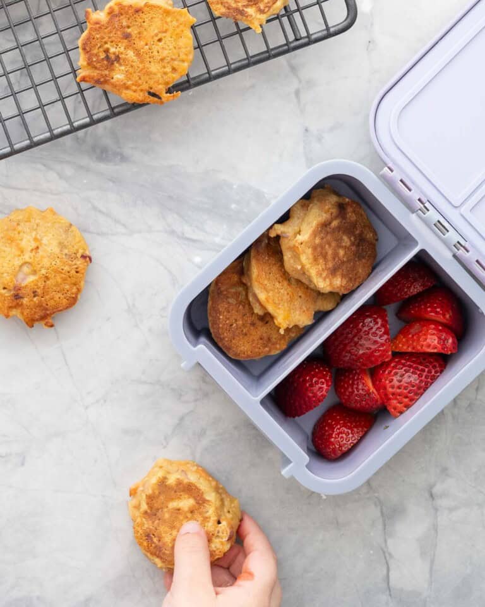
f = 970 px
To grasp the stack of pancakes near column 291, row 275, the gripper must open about 0.054 meters.
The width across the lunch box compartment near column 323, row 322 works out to 0.068 meters.
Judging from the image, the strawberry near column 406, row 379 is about 0.040 meters long.
